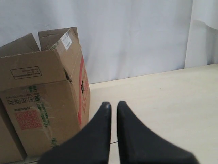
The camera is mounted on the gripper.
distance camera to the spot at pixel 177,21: 618 mm.
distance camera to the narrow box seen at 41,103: 331 mm.
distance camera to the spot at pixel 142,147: 61 mm.
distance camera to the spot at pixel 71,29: 505 mm.
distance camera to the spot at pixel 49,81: 313 mm.
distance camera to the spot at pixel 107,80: 706 mm.
